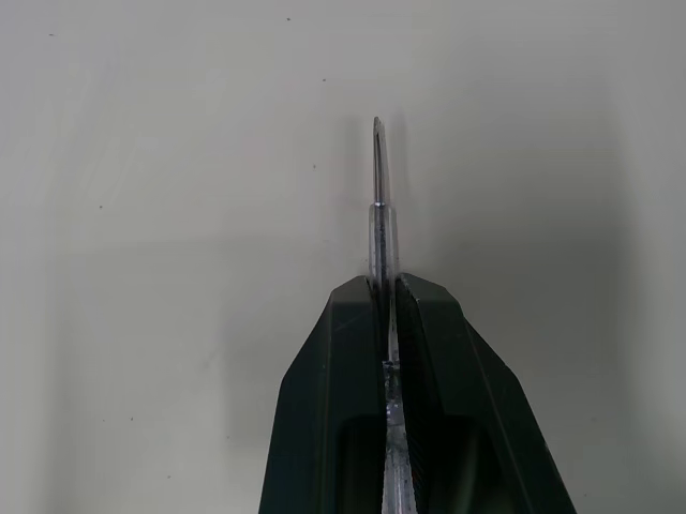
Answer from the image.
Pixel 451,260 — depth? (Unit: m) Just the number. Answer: 0.102
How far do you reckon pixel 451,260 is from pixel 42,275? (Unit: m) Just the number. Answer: 0.099
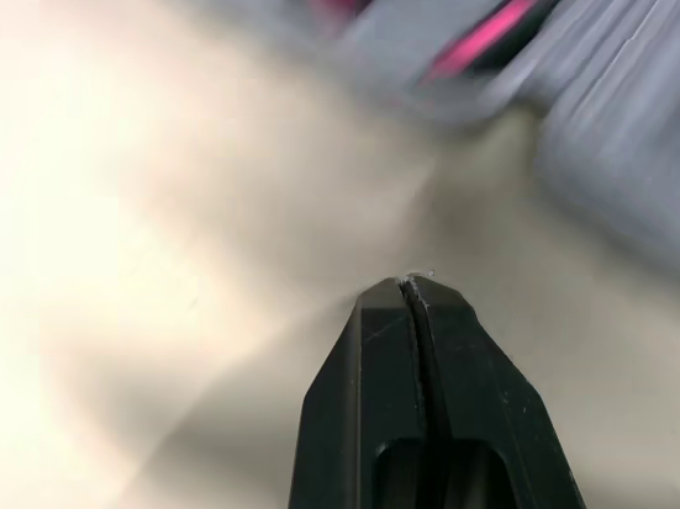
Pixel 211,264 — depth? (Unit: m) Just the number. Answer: 0.109
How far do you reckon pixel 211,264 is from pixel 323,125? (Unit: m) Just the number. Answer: 0.044
